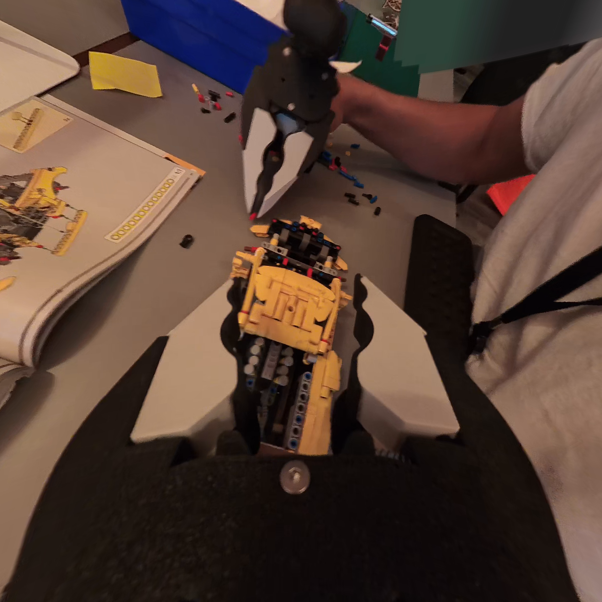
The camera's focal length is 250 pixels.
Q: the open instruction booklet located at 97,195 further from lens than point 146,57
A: No
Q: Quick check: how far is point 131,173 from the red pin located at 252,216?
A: Somewhere around 13.9 centimeters.
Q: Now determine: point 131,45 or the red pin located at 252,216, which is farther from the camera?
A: That's point 131,45.
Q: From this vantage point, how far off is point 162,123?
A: The depth is 32.7 centimeters.
